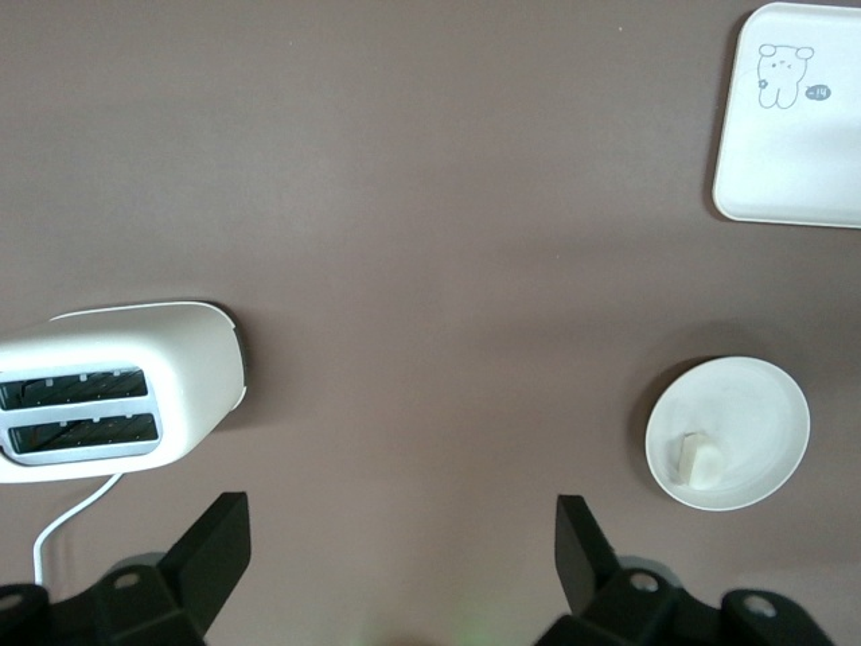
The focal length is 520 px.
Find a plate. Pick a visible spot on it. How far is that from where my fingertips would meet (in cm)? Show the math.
Where the fingertips would meet: at (402, 525), depth ≈ 16.4 cm
Plate: at (743, 403), depth ≈ 63.7 cm
Ahead = object depth - fingertip depth = 63.7 - 16.4 = 47.3 cm
Right of the fingertips ≈ 39.0 cm
Down from the fingertips ≈ 2.9 cm
Straight-line distance = √(ahead² + right² + down²) = √(47.3² + 39.0² + 2.9²) = 61.4 cm
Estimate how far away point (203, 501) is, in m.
0.65
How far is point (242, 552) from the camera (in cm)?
14.8
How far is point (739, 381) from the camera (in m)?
0.63
